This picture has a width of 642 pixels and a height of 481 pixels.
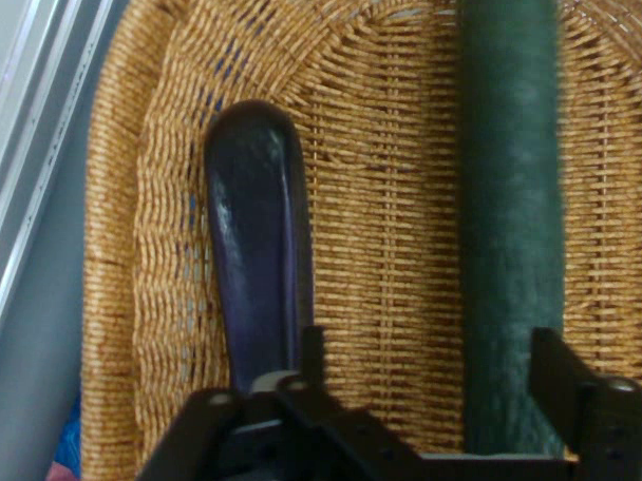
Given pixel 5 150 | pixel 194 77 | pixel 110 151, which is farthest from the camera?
pixel 5 150

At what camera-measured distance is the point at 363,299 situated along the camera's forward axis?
0.921 ft

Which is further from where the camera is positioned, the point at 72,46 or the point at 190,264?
the point at 72,46

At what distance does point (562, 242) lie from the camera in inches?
9.72

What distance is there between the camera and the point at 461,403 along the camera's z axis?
0.901 feet

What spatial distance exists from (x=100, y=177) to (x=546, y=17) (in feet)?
0.575

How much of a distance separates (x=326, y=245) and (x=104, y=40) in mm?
266

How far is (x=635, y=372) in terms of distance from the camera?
0.260 m

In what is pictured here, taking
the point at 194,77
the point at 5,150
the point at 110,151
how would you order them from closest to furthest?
the point at 110,151, the point at 194,77, the point at 5,150

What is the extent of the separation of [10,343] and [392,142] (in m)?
0.363

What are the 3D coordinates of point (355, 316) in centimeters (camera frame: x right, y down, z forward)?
(1.5, 3.4, 28.1)

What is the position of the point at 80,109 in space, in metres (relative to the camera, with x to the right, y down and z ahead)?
(-0.171, -0.094, 0.459)

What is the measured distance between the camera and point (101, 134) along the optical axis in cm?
23.0

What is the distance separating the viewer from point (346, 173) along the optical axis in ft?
0.927

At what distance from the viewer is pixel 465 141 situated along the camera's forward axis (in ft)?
0.832

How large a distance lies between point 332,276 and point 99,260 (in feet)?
0.327

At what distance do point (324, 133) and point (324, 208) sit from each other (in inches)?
1.32

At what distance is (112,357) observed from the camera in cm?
23.5

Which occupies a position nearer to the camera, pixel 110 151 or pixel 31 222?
pixel 110 151

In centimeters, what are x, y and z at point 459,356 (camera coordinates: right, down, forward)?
(5.9, 5.0, 27.4)

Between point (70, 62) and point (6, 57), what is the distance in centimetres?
4.5

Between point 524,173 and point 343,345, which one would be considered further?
point 343,345

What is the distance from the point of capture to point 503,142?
0.241m
